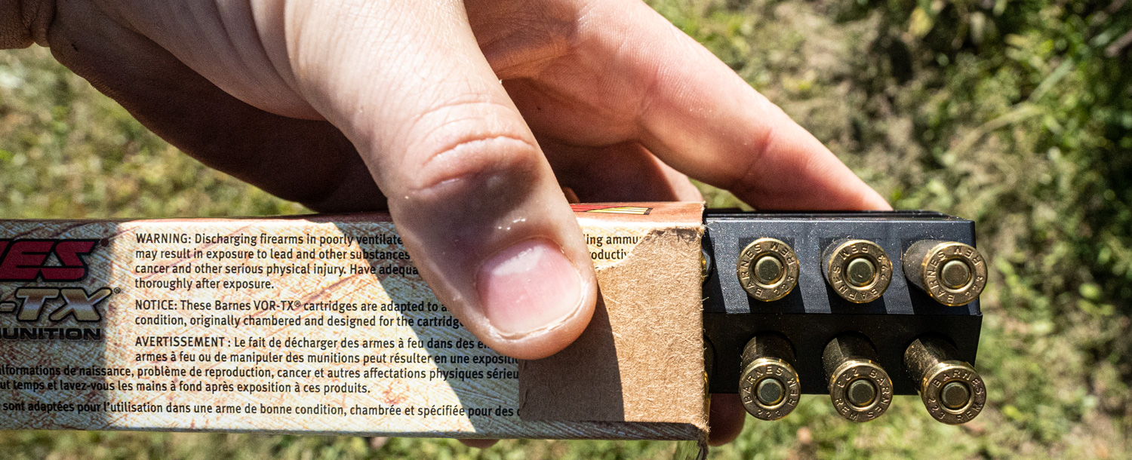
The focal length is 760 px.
The z-distance from the camera to the cartridge case head located at (x=946, y=270) is 13.8 centimeters.
The distance between the camera and the brass cartridge located at (x=944, y=381) comes out to 13.8 centimeters.
Measured from the camera, point (x=133, y=297) is 14.5 centimeters away.
The Euclidean distance from the black plastic cartridge tray located at (x=821, y=299) to the brass cartridge located at (x=944, y=381) measures 2.6 centimeters.
The estimated depth of the rim of cartridge case located at (x=948, y=376) from the camera is 13.8 centimeters.
In camera coordinates, the black plastic cartridge tray has a depth of 14.8 centimeters.
